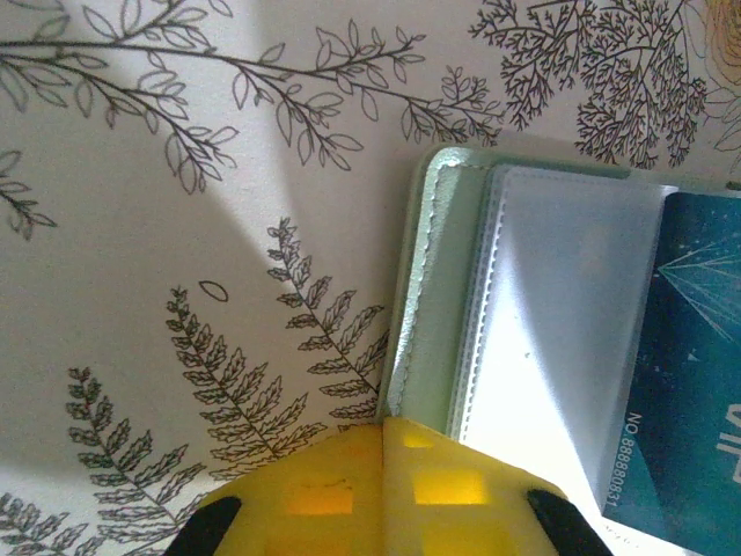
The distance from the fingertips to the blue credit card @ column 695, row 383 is 7.4 cm.
